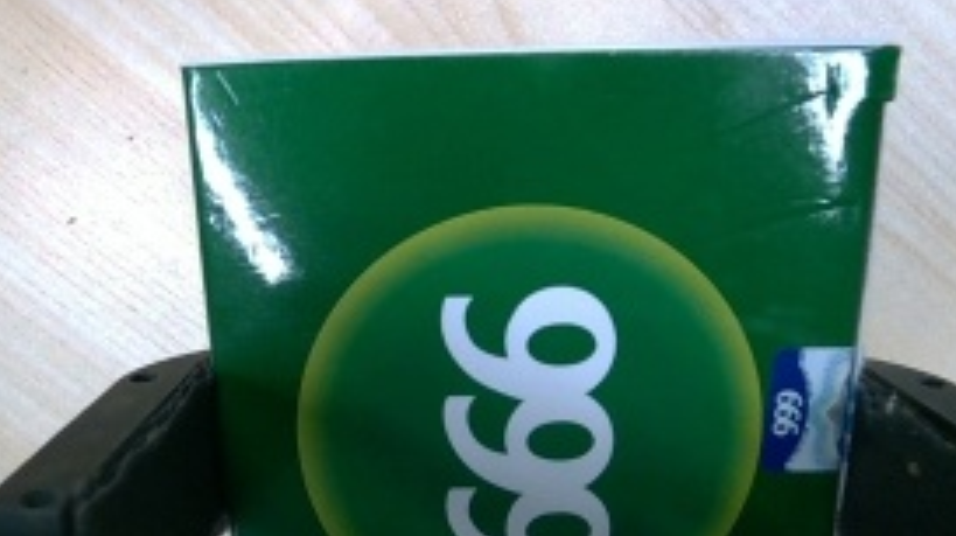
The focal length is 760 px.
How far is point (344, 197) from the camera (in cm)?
7.8
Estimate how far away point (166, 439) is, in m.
0.077
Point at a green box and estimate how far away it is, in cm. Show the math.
Pixel: (534, 243)
Opposite edges: (219, 405), (846, 389)
Size in pixels = √((846 - 219)² + (405 - 389)²) = 627 px
Actual size ≈ 6.9 cm
Depth = focal length × actual size / size in pixels = 760 × 6.9 / 627 = 8.4 cm
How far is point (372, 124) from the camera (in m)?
0.076
